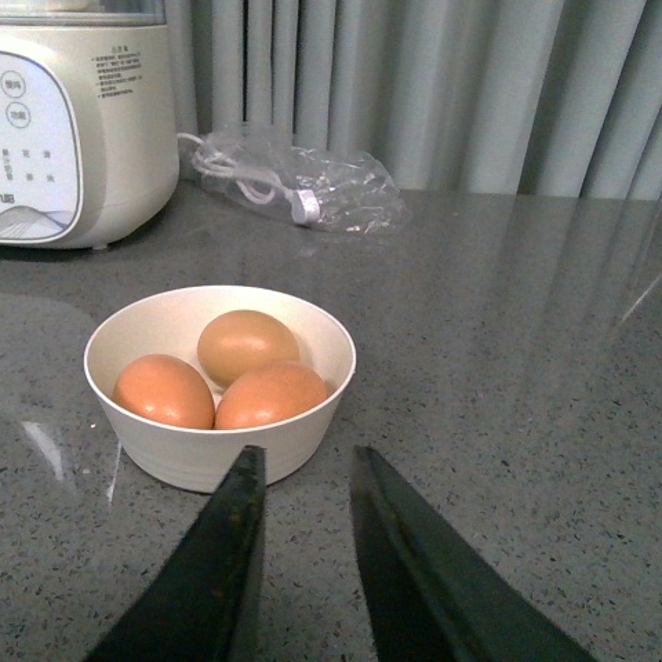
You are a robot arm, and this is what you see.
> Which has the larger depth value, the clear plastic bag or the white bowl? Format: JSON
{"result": "clear plastic bag"}
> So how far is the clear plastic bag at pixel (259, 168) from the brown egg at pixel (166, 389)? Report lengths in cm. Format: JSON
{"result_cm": 37.7}
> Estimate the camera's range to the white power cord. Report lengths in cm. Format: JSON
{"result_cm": 54.9}
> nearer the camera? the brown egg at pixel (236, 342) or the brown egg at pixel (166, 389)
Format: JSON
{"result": "brown egg at pixel (166, 389)"}
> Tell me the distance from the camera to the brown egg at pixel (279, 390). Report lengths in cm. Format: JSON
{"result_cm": 22.4}
